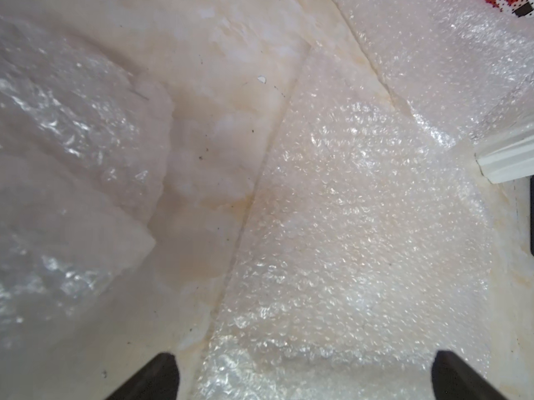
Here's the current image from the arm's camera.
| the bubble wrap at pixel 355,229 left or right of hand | right |
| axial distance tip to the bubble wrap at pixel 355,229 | 15cm |
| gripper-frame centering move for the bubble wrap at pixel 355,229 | 5cm to the right, 4cm down |
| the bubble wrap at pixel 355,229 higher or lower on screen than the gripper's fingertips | higher |
